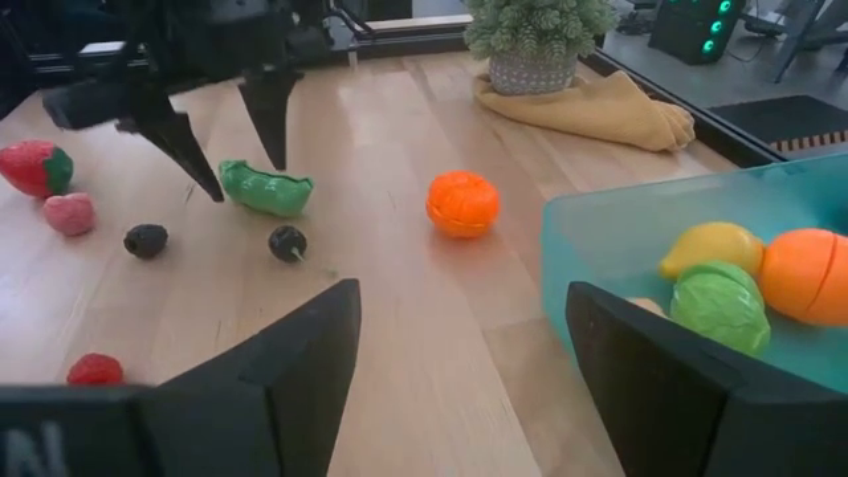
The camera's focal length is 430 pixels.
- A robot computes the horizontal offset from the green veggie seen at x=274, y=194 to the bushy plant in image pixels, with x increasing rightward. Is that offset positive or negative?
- Positive.
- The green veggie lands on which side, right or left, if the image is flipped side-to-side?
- Right.
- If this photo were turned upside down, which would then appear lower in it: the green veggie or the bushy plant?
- The bushy plant.
